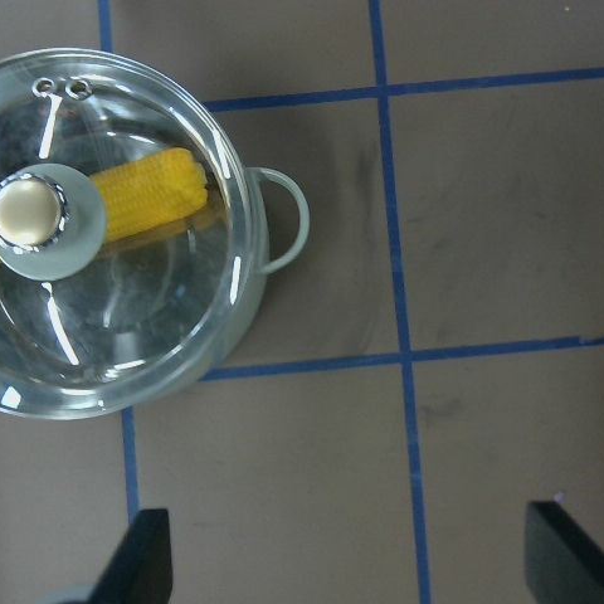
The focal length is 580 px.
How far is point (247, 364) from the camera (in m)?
0.500
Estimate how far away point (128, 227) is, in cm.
42.1
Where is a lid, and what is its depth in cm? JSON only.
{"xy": [49, 295], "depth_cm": 45.1}
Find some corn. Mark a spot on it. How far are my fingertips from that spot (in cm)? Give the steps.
Where the fingertips would meet: pixel (344, 516), depth ≈ 16.0 cm
Corn: pixel (159, 189), depth ≈ 41.2 cm
Forward = object depth - fingertip depth = 41.2 - 16.0 = 25.2 cm
Right of the fingertips ≈ -11.4 cm
Down from the fingertips ≈ -13.7 cm
Total distance = sqrt(forward^2 + right^2 + down^2) = sqrt(25.2^2 + (-11.4)^2 + (-13.7)^2) = 30.9 cm
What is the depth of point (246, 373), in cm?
50.0
